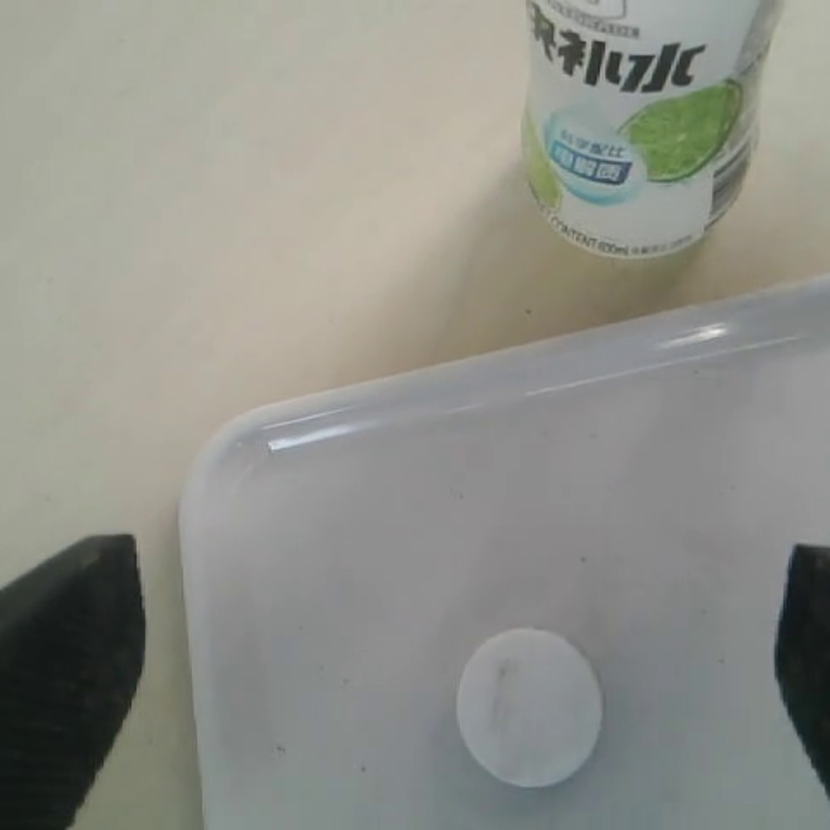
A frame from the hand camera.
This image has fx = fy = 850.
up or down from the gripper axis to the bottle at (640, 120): up
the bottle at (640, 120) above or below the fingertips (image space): above
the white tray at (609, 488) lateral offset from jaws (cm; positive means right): 4.3
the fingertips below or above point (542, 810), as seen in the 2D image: above
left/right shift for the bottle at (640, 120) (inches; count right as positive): 1.5
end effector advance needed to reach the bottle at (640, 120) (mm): 100
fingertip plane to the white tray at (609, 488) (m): 0.127
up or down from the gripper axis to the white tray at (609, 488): down
